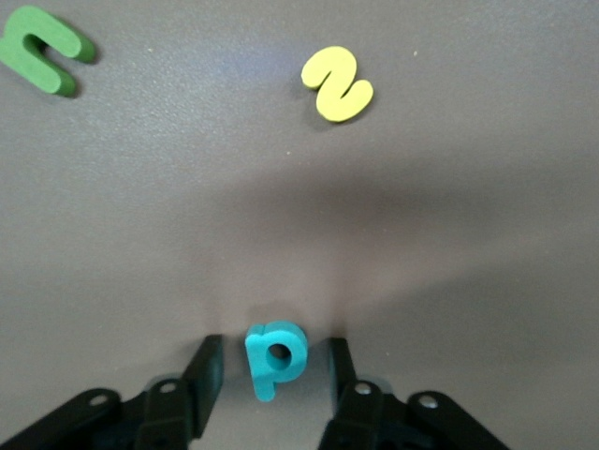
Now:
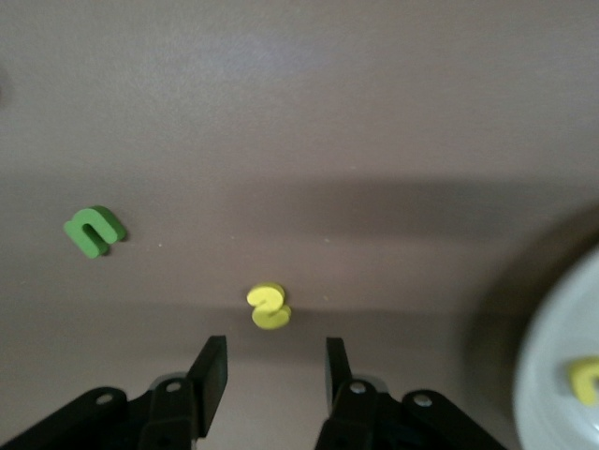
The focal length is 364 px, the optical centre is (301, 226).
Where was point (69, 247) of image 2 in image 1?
[20, 104]
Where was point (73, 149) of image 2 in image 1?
out of view
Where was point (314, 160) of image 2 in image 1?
out of view
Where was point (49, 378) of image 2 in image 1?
[49, 328]
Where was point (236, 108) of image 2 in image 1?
out of view
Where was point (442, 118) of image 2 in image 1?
out of view
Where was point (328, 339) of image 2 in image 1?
on the gripper
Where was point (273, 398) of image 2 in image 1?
[380, 251]
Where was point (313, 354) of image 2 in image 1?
[420, 156]
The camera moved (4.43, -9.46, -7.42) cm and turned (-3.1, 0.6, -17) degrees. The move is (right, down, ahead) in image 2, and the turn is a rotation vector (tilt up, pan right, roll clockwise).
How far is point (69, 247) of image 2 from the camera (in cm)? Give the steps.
In image 1: (20, 104)
Lens distortion: small
With the camera's turn undone = (20, 104) rotated by (3.1, -0.6, 17) degrees = (59, 0)
Parallax in y = 0 - 247 = -247 px
Pixels from centre = 0 - 226 = -226 px
Depth = (focal length × move down - pixels from centre × move ahead) / parallax = (364 × (-9.46) - (-226) × (-7.42)) / (-247) = (-3443.44 - 1676.92) / (-247) = -5120.36 / (-247) = 20.7 cm
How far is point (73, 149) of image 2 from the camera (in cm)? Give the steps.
In image 1: out of view, so can't triangulate
Depth ≈ 19.1 cm
